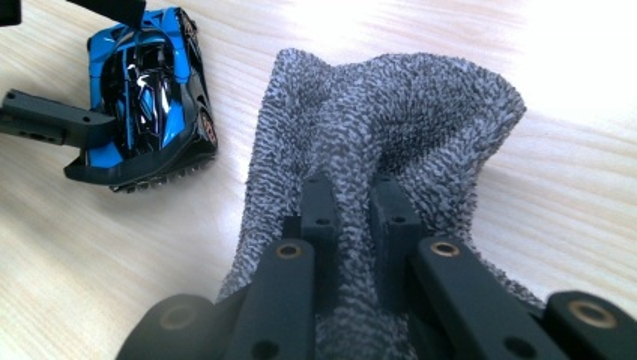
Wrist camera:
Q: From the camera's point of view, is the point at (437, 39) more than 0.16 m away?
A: yes
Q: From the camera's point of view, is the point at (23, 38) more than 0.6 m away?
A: no
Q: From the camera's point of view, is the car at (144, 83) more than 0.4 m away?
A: no
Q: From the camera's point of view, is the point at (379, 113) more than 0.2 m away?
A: no
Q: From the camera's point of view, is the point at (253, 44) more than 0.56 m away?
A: no
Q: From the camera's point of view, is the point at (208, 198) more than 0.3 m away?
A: no
